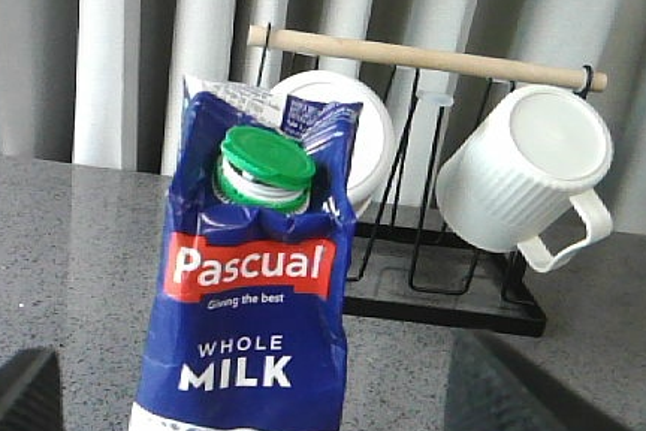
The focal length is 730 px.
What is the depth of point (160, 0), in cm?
65.0
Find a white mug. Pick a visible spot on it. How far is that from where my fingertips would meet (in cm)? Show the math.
Where the fingertips would meet: pixel (268, 414), depth ≈ 11.6 cm
White mug: pixel (534, 159), depth ≈ 44.1 cm
Ahead = object depth − fingertip depth = 44.1 − 11.6 = 32.5 cm
Right of the fingertips ≈ 15.8 cm
Down from the fingertips ≈ -6.0 cm
Total distance = √(ahead² + right² + down²) = √(32.5² + 15.8² + (-6.0)²) = 36.6 cm
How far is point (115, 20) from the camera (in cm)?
62.5
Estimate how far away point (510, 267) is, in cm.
54.0
